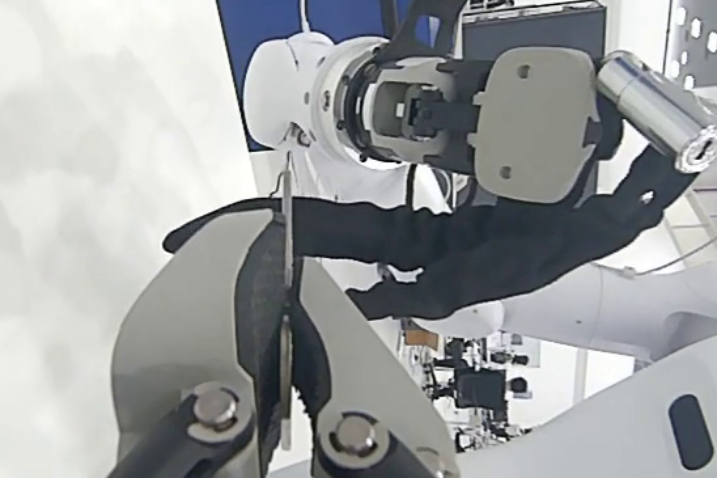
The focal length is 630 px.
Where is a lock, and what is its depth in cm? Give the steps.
Pixel: (664, 121)
Endpoints: (610, 54), (715, 156)
Span in the image = sqrt((715 - 610)**2 + (156 - 54)**2) = 146 px
Actual span ~ 5.4 cm
Distance = focal length * actual span / span in the image = 630 * 5.4 / 146 = 23.3 cm
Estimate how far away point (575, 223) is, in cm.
25.3
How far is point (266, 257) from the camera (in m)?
0.123
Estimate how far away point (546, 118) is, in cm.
24.1
